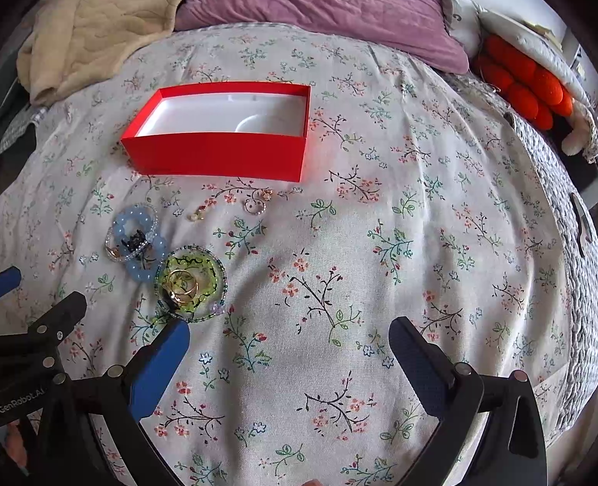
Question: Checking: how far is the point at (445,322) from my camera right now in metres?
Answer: 0.168m

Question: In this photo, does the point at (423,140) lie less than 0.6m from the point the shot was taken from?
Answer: yes

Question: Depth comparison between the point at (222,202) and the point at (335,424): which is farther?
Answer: the point at (222,202)

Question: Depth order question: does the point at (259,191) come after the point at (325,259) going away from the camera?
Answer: yes

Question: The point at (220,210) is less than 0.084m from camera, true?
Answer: no

